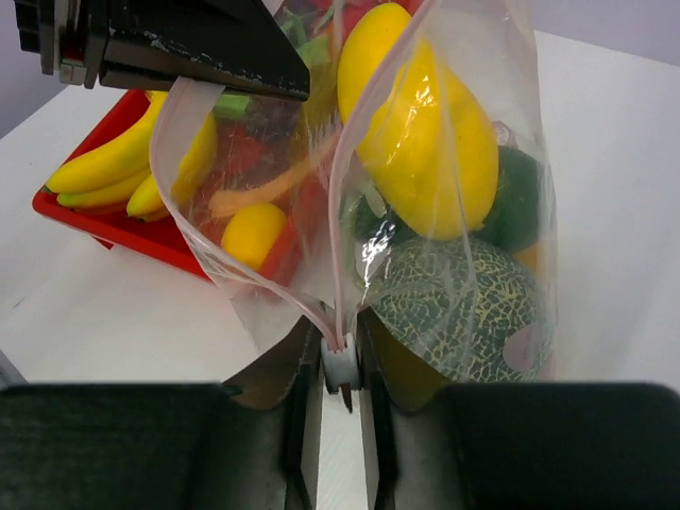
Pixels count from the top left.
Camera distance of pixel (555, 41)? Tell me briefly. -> 530 millimetres, roughly.
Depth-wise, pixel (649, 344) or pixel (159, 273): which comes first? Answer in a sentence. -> That would be pixel (649, 344).
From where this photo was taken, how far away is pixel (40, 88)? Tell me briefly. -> About 656 millimetres from the camera.
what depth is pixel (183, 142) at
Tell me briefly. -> Roughly 154 millimetres from the viewpoint.
